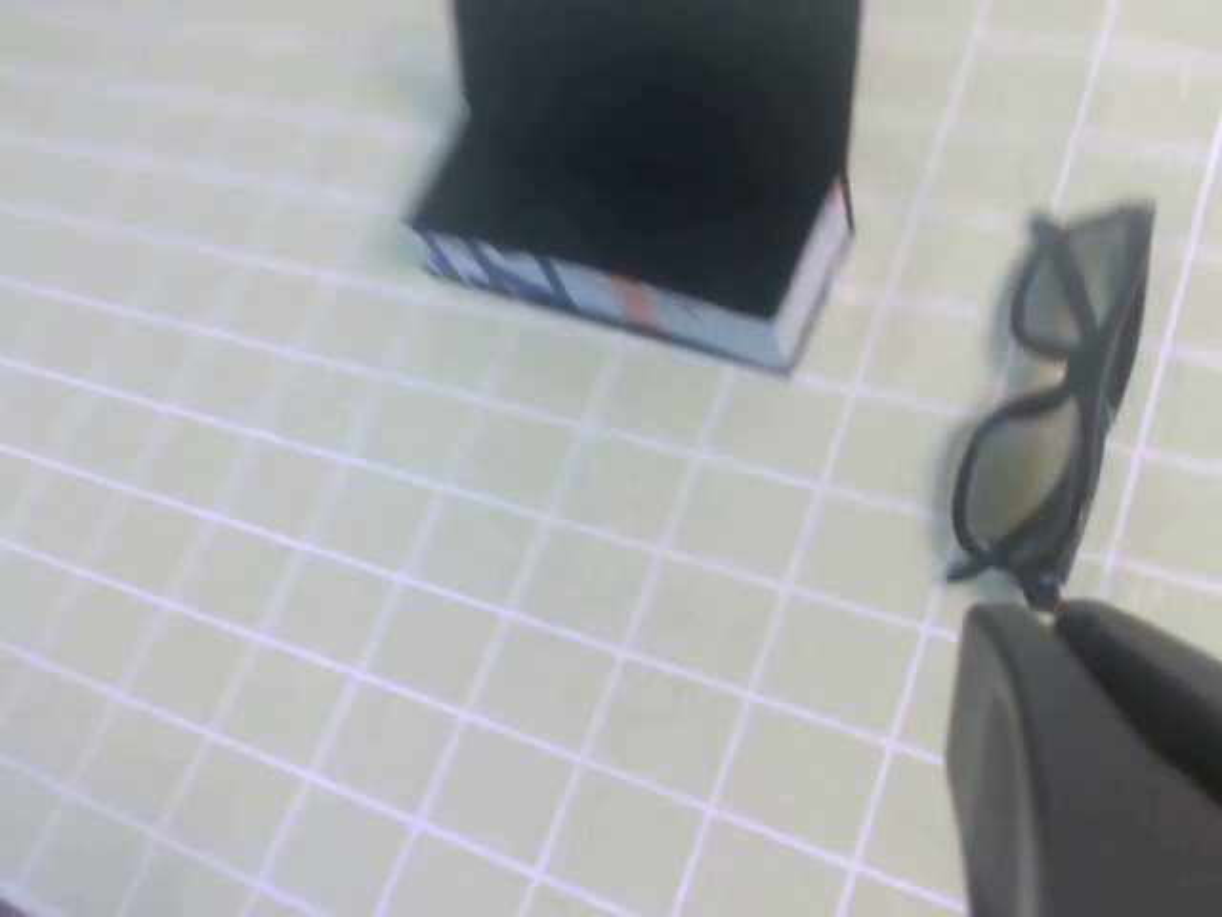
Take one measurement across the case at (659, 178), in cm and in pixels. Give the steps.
True size: about 16.9 cm
Endpoints: (438, 169), (848, 187)
Apparent size = sqrt((848 - 438)^2 + (187 - 169)^2) = 410 px
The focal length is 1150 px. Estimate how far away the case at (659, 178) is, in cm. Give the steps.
Depth = focal length * true size / apparent size = 1150 * 16.9 / 410 = 47.4 cm
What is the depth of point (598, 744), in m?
0.409
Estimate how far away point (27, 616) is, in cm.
50.2
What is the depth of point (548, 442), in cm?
46.2
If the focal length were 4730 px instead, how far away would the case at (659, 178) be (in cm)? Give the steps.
Depth = focal length * true size / apparent size = 4730 * 16.9 / 410 = 195.0 cm
